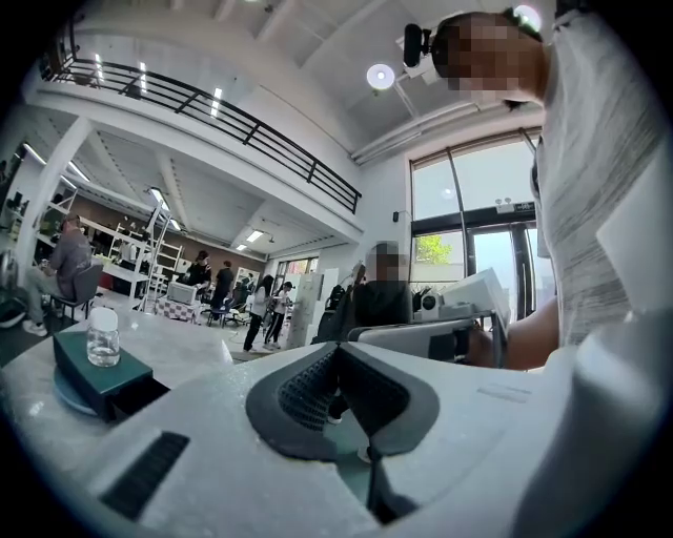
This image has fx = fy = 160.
<question>For this image, determine the depth of the spot at <405, 140>. (in m)</question>
<answer>Roughly 2.83 metres.</answer>
<question>What's the depth to the spot at <355, 255>? (in m)</question>
<answer>Close to 3.38 metres.</answer>
<question>between the spot at <455, 267> and the spot at <317, 316> which is further from camera</question>
<answer>The spot at <317, 316> is farther.</answer>
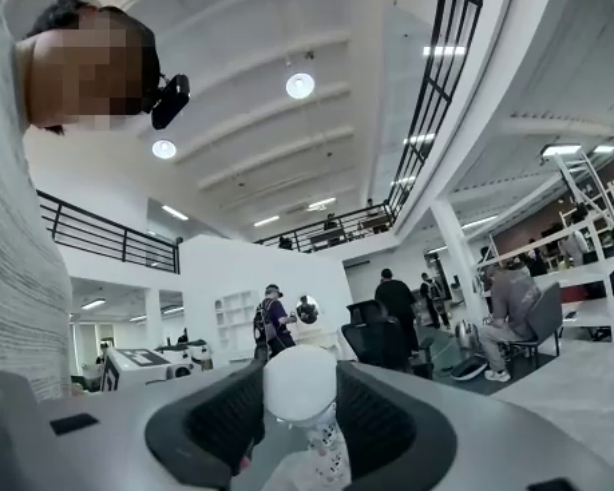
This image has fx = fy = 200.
<question>For this image, determine the depth of the spot at <434, 171>. (in m)</question>
<answer>Roughly 2.69 metres.</answer>
<question>What's the depth to the spot at <321, 300>? (in m)</question>
<answer>Close to 3.79 metres.</answer>
<question>between the spot at <365, 221> and the spot at <189, 311> which is further from camera</question>
<answer>The spot at <365, 221> is farther.</answer>
